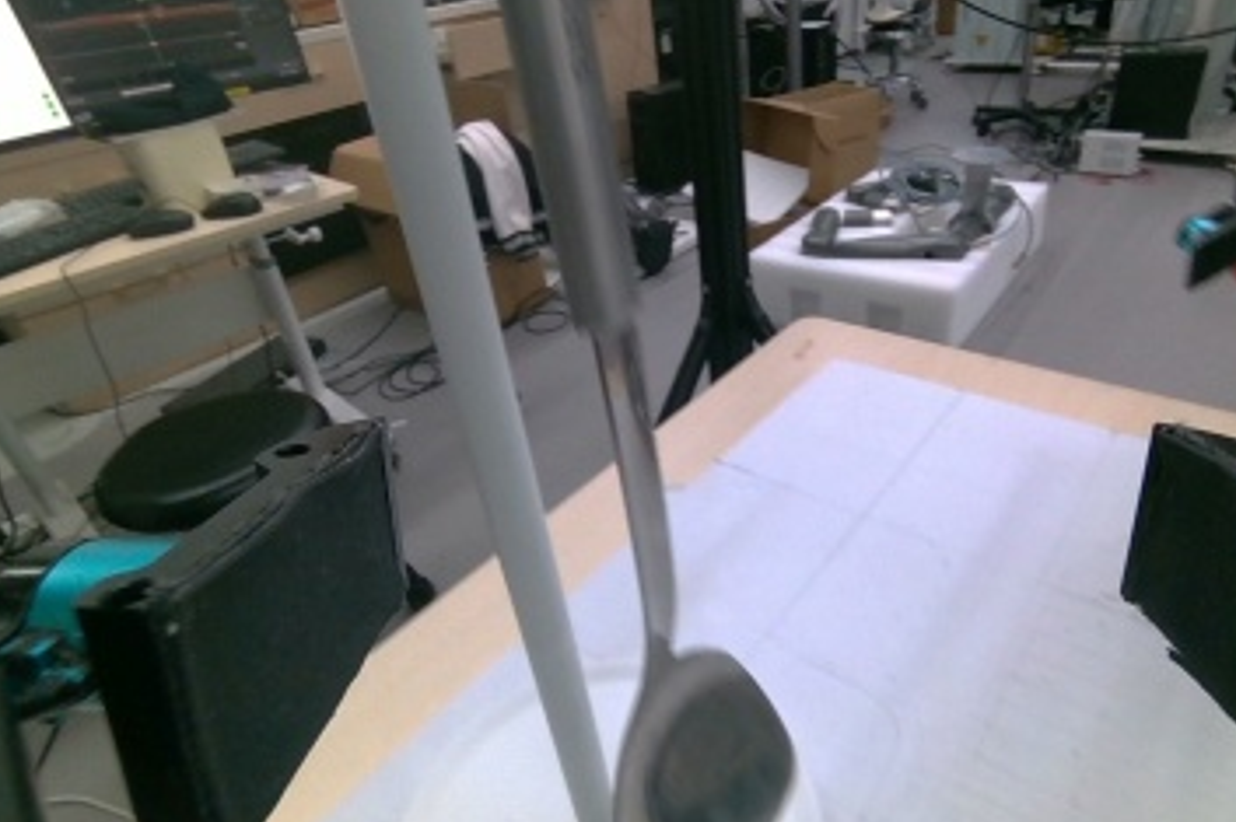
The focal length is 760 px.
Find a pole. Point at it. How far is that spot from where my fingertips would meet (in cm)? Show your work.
Where the fingertips would meet: pixel (751, 459), depth ≈ 11.4 cm
Pole: pixel (470, 393), depth ≈ 22.3 cm
Ahead = object depth − fingertip depth = 22.3 − 11.4 = 10.9 cm
Right of the fingertips ≈ -7.3 cm
Down from the fingertips ≈ -1.2 cm
Distance = √(ahead² + right² + down²) = √(10.9² + (-7.3)² + (-1.2)²) = 13.2 cm
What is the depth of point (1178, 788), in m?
0.37
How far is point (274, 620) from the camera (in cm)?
6.7
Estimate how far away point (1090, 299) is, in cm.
213.8
